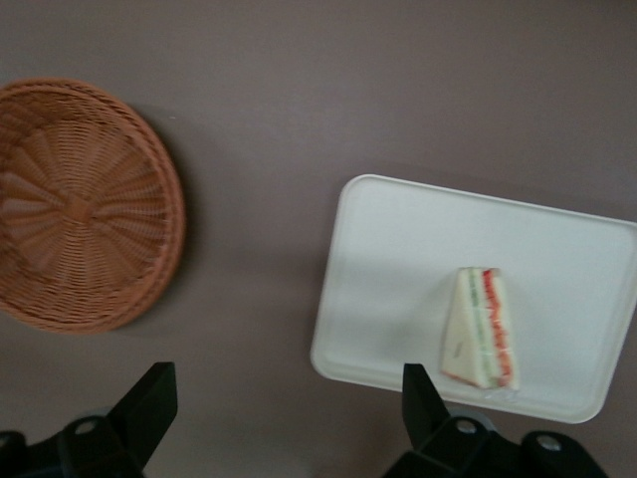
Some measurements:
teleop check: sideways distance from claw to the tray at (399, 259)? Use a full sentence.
For the fingers to line up with the tray, the hand should shift 11.1 cm to the right.
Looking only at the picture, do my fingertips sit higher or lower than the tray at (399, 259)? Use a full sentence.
The fingertips are lower in the picture.
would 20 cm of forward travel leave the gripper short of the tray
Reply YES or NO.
YES
